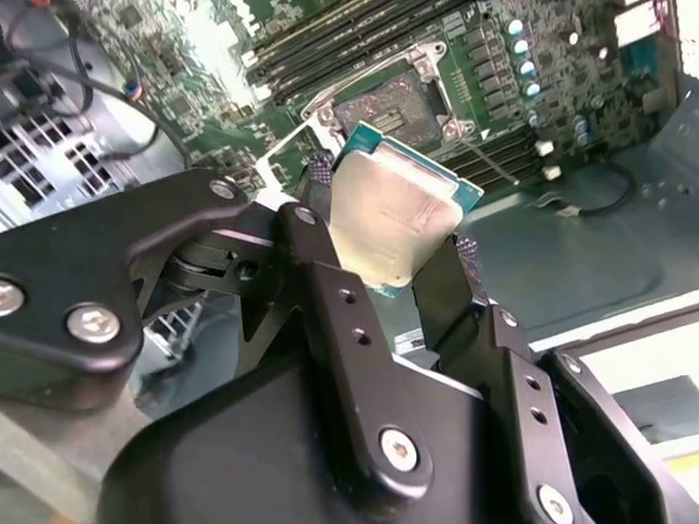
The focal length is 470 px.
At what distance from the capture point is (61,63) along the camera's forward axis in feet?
0.945

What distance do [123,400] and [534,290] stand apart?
245 mm

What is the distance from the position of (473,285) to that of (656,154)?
8.29 inches

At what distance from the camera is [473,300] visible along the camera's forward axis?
0.415 ft

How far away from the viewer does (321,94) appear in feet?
0.997

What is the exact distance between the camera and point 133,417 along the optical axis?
64 millimetres

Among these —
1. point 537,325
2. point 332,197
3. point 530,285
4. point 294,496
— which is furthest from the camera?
point 530,285

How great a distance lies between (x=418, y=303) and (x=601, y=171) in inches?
9.18

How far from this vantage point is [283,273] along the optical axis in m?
0.099

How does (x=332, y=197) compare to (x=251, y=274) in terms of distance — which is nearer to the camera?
(x=251, y=274)

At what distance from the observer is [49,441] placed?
0.057 meters

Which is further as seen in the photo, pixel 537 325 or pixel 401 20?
pixel 401 20

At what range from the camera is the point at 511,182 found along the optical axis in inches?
13.20

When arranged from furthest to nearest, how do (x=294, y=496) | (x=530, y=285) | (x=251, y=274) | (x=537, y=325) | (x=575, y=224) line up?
(x=575, y=224) > (x=530, y=285) > (x=537, y=325) > (x=251, y=274) > (x=294, y=496)

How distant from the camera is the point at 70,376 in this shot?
0.185ft

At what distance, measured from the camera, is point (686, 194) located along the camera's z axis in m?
0.246

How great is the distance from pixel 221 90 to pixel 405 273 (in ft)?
0.703

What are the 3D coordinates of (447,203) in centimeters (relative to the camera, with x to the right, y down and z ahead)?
(3.0, -1.8, 14.2)

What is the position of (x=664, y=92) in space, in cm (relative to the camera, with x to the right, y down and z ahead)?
(18.9, -10.2, 27.5)

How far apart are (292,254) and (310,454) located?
0.043 m

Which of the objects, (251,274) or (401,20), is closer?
(251,274)

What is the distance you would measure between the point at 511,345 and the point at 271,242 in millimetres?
61

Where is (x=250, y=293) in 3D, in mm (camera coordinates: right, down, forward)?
(-23, 7, 108)
